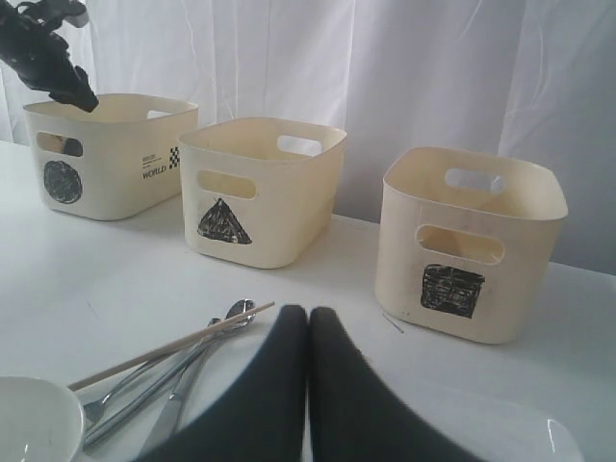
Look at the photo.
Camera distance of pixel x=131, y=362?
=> 0.408 meters.
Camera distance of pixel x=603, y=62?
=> 0.628 meters.
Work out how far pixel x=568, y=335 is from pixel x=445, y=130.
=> 0.348 meters.
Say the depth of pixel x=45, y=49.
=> 0.561 meters.
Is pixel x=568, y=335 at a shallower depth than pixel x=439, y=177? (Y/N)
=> Y.
